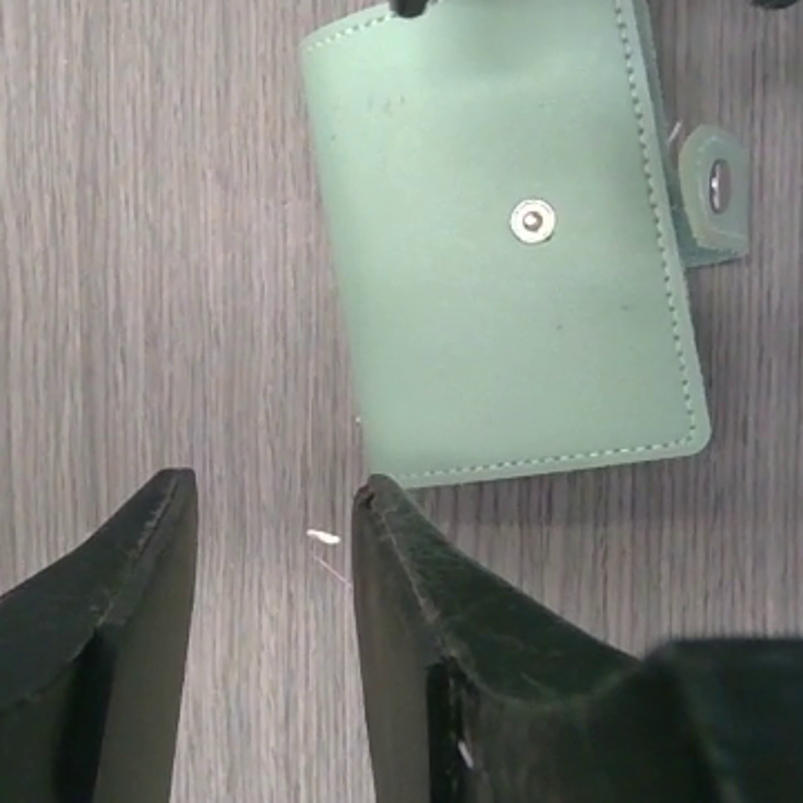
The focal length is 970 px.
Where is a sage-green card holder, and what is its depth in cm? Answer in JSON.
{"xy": [523, 227], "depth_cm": 19.7}
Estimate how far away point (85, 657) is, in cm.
7.8
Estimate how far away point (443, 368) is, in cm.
20.7
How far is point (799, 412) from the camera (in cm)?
21.4
